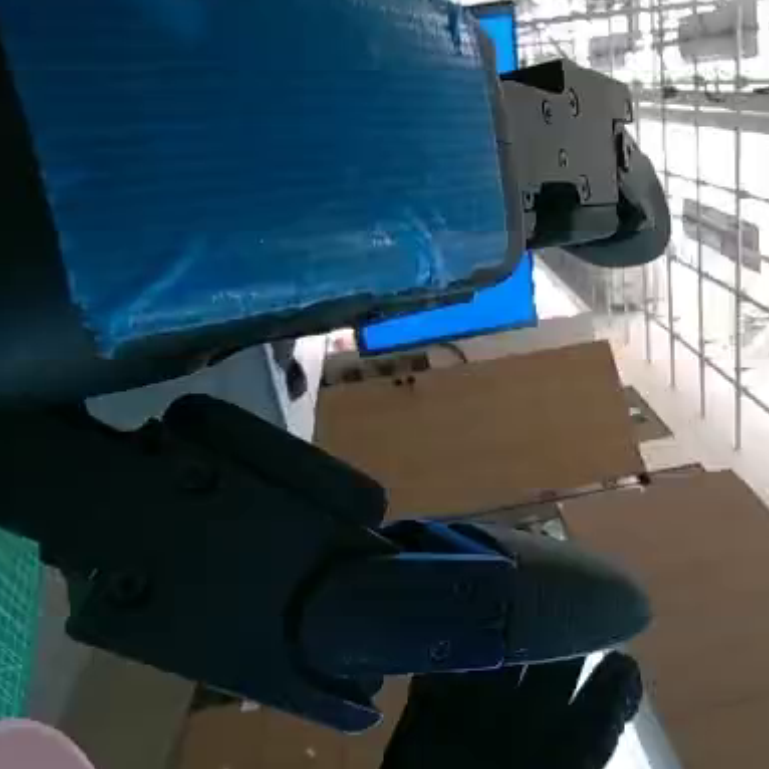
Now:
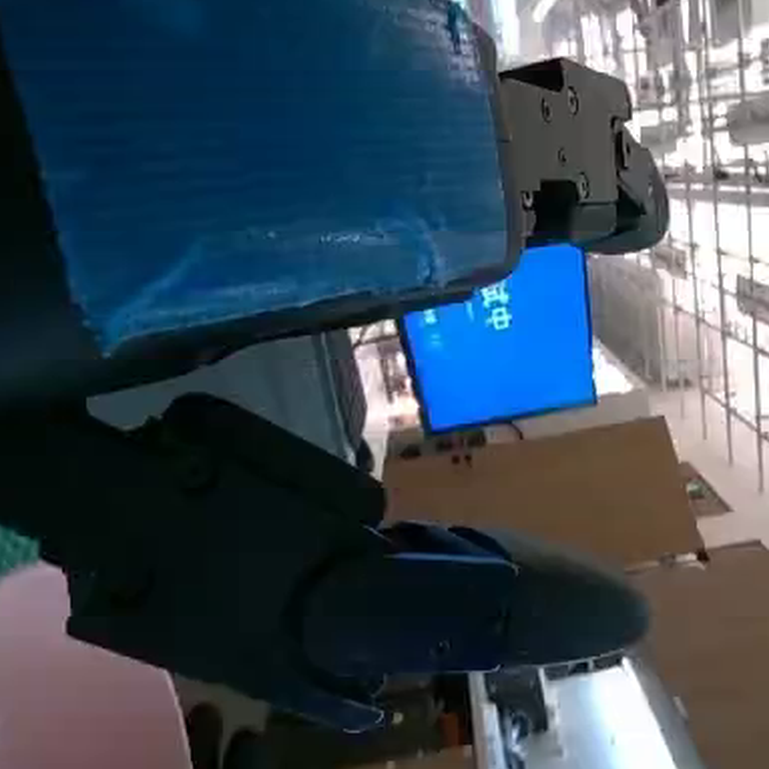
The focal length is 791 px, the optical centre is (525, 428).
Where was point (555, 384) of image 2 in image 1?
[496, 310]
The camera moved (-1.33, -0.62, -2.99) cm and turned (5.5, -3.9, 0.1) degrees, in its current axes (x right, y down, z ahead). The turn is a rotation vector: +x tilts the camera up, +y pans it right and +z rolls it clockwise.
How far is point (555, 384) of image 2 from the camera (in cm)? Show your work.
Same point in image 1: (496, 310)
Lens distortion: small
Corrected for the turn = (496, 310) rotated by (-5.5, 3.9, -0.1) degrees = (550, 387)
Parallax in x = 550 - 555 = -5 px, too small to triangulate
Depth by eye ≈ 147.2 cm
